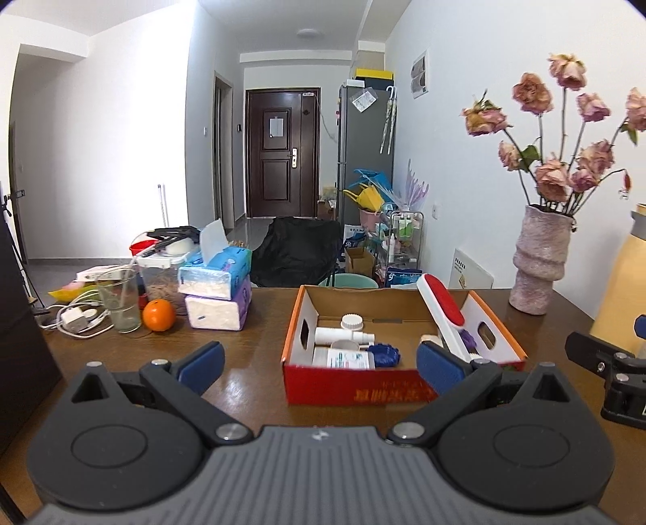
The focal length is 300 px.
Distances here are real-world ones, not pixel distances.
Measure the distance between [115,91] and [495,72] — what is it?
3139 millimetres

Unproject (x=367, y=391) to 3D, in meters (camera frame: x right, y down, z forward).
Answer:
(0.055, 0.148, 0.346)

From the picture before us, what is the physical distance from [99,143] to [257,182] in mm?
2657

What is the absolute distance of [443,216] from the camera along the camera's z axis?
175.0 cm

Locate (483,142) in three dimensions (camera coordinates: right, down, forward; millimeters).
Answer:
(769, -607, 1204)

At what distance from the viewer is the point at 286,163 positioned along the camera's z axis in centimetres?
450.7

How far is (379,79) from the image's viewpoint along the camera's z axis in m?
2.663

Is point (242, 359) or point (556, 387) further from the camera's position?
point (242, 359)

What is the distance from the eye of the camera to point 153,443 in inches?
1.90

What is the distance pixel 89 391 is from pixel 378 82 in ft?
10.901

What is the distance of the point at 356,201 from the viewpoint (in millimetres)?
2782

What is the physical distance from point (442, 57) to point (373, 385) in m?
2.018

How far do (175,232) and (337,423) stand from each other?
43.9cm

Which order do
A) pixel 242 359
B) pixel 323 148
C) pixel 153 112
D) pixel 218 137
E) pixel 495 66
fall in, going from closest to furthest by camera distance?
pixel 242 359 < pixel 495 66 < pixel 153 112 < pixel 218 137 < pixel 323 148

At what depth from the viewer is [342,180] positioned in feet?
9.777

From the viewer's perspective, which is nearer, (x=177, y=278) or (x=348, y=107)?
(x=177, y=278)

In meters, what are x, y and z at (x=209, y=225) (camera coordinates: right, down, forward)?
(-0.200, -0.077, 0.507)

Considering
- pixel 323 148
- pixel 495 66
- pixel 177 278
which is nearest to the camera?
pixel 177 278

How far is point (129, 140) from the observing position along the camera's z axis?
2.265 metres

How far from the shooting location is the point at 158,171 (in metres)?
2.403

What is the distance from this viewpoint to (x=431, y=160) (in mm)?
1896

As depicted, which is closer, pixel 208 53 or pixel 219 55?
pixel 208 53

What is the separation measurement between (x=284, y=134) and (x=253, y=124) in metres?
0.530
